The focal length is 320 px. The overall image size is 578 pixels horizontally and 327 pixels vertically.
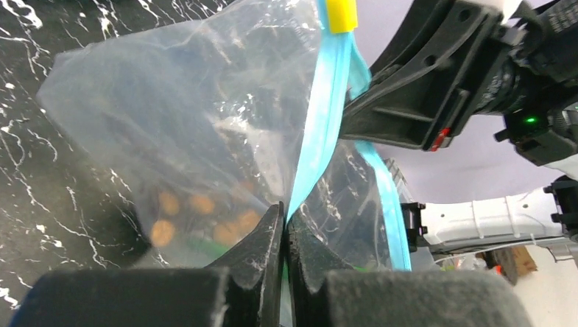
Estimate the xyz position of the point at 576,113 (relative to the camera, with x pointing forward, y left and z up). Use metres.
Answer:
(0.279, -0.254, 0.045)

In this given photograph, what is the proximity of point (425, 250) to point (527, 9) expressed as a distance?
768mm

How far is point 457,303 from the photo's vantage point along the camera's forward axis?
0.100 feet

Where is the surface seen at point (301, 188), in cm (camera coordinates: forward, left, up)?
(12.5, -0.5, -1.0)

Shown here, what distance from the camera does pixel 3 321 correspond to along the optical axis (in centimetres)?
27.2

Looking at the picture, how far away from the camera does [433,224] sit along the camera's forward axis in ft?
1.85

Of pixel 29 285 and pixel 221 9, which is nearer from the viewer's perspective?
pixel 29 285

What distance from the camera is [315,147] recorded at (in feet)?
0.42

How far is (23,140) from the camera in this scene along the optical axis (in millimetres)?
322

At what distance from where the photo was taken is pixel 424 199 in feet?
2.90

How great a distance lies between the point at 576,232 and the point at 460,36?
1.366ft

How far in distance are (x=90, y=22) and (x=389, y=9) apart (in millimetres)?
578

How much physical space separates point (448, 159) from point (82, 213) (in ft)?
2.54

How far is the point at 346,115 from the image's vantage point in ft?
0.68

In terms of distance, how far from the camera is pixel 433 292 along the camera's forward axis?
0.102 ft

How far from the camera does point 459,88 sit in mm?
218

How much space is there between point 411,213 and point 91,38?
57.7 centimetres

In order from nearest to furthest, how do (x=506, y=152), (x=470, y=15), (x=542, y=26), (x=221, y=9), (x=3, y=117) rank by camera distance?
(x=470, y=15) < (x=542, y=26) < (x=3, y=117) < (x=221, y=9) < (x=506, y=152)

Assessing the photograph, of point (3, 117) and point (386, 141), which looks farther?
point (3, 117)

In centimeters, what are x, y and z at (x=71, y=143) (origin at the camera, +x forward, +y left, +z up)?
(35.1, 24.1, 2.2)

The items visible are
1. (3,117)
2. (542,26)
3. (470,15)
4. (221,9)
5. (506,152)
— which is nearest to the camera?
(470,15)

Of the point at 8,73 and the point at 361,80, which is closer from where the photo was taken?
the point at 361,80

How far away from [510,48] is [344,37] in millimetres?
139
